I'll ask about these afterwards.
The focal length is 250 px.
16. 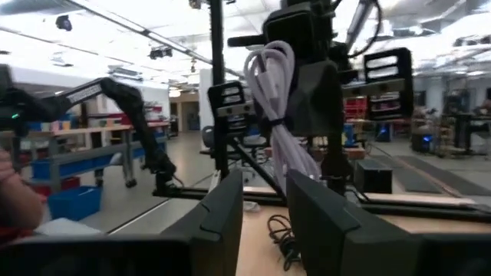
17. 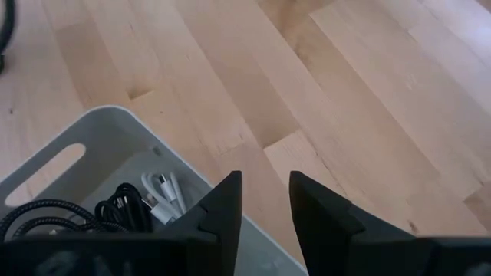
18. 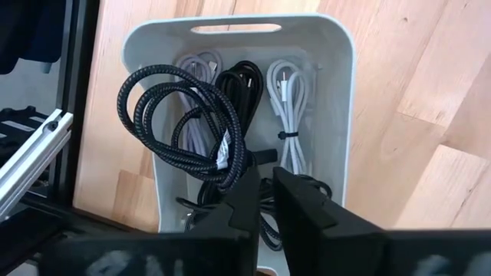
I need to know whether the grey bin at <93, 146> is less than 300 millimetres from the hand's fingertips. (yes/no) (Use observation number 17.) yes
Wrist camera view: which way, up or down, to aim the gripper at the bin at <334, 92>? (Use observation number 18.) up
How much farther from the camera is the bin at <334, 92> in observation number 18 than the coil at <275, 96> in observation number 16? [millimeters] 27 millimetres
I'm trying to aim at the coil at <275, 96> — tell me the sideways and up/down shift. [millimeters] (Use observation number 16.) 8 millimetres to the right, then 25 millimetres up
